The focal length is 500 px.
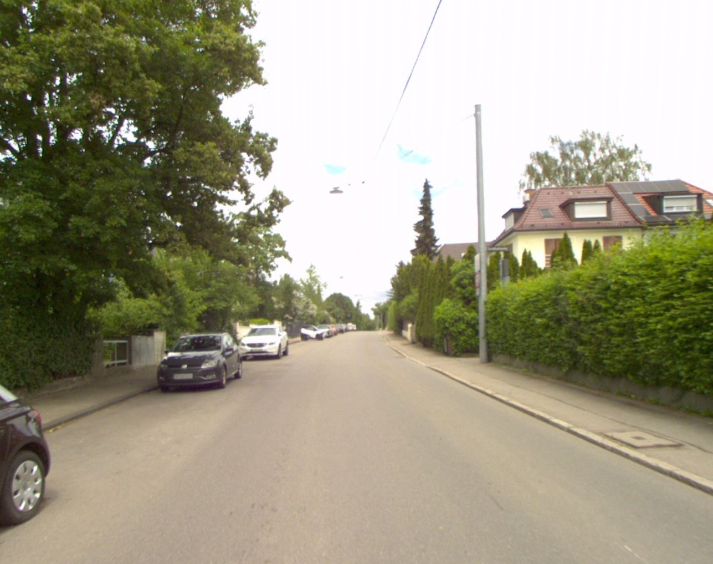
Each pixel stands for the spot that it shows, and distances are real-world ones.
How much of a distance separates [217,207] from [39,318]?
613 cm

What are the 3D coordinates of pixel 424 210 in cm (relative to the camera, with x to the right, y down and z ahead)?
(689, -741, 5531)

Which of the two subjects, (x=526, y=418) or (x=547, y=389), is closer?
(x=526, y=418)

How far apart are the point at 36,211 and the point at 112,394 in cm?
520

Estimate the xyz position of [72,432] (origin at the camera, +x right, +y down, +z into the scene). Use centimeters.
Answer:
(-488, 257, 807)

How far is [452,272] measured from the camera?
23381 mm

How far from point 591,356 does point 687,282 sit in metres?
3.10

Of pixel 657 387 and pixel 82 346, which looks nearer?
pixel 657 387

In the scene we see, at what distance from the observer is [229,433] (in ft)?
25.0

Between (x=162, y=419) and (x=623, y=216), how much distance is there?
3629cm

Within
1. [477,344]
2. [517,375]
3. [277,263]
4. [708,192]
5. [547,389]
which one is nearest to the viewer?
[547,389]

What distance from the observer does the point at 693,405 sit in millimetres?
7767

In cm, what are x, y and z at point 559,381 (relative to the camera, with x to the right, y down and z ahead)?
(482, 244, 1244)

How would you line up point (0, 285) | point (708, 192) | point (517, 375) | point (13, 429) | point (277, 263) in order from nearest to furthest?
point (13, 429) → point (0, 285) → point (517, 375) → point (708, 192) → point (277, 263)

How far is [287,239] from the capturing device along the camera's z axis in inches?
1858

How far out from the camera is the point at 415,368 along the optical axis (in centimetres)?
1928

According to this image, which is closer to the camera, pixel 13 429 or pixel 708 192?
pixel 13 429

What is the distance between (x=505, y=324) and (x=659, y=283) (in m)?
7.33

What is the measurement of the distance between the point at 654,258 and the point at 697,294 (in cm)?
138

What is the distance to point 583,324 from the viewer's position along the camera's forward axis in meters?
10.7

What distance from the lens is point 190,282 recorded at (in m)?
26.5

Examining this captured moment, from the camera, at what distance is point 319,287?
3031 inches

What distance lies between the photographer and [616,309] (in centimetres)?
938
